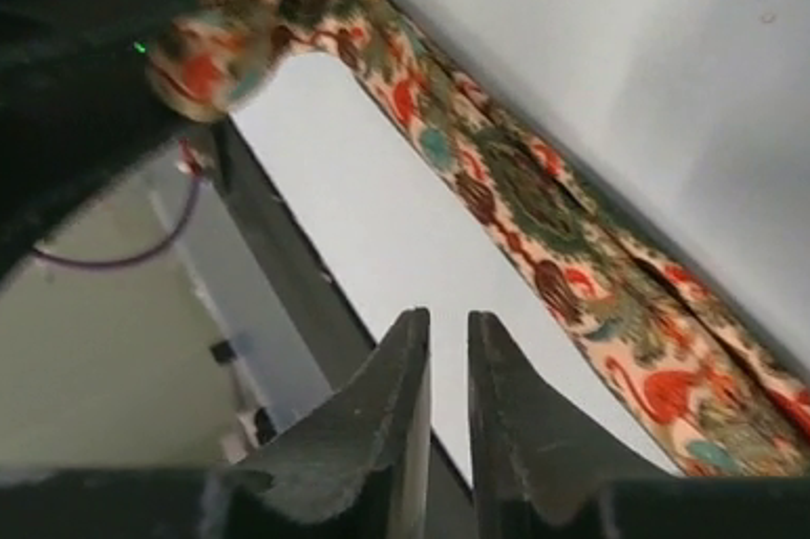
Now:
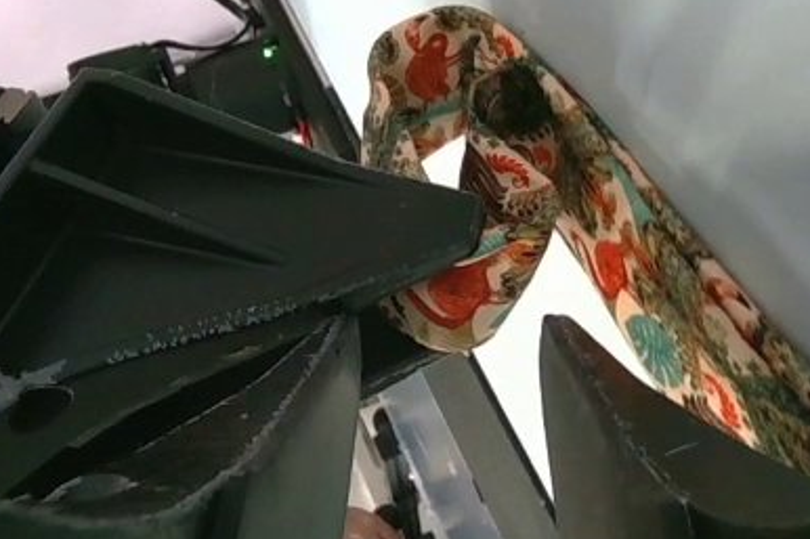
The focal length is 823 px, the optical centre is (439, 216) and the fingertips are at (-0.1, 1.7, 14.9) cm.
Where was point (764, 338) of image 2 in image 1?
[491, 108]
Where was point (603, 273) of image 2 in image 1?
[400, 109]
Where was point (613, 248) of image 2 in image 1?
[404, 85]
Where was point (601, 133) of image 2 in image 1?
[395, 7]
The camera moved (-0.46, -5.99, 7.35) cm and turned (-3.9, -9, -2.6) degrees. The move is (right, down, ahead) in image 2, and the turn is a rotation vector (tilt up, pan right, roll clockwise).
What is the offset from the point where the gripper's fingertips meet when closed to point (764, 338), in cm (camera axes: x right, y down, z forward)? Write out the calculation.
Same point in image 1: (491, 108)
Lens distortion: small
With the camera's turn undone = (491, 108) rotated by (3.9, 9, 2.6) degrees = (631, 53)
Disparity in y = 53 - 338 = -285 px
Pixels from centre = 53 - 216 = -163 px
Depth = (focal length × move down - pixels from centre × move ahead) / disparity = (823 × (-5.99) - (-163) × 7.35) / (-285) = (-4929.77 - (-1198.05)) / (-285) = -3731.72 / (-285) = 13.1 cm
Right of the camera = (x - centre x) × depth / focal length = (764 - 439) × 13.1 / 823 = 5.2 cm
Down from the camera = (y - centre y) × depth / focal length = (338 - 216) × 13.1 / 823 = 1.9 cm
From the fingertips = (right, down, depth) - fingertips = (5.2, 1.9, 13.1) - (-0.1, 1.7, 14.9) = (5.3, 0.2, -1.8) cm
If I closed now, would that point be between the fingertips? no
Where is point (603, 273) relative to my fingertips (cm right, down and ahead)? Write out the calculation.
Same point in image 1: (400, 109)
Lens distortion: small
With the camera's turn undone = (400, 109) rotated by (3.9, 9, 2.6) degrees = (536, 52)
Disparity in y = 52 - 273 = -221 px
Pixels from centre = 52 - 216 = -164 px
Depth = (focal length × move down - pixels from centre × move ahead) / disparity = (823 × (-5.99) - (-164) × 7.35) / (-221) = (-4929.77 - (-1205.4)) / (-221) = -3724.37 / (-221) = 16.9 cm
Right of the camera = (x - centre x) × depth / focal length = (603 - 439) × 16.9 / 823 = 3.4 cm
Down from the camera = (y - centre y) × depth / focal length = (273 - 216) × 16.9 / 823 = 1.2 cm
From the fingertips = (right, down, depth) - fingertips = (3.4, 1.2, 16.9) - (-0.1, 1.7, 14.9) = (3.5, -0.5, 2.0) cm
If I closed now, would that point be between the fingertips? no
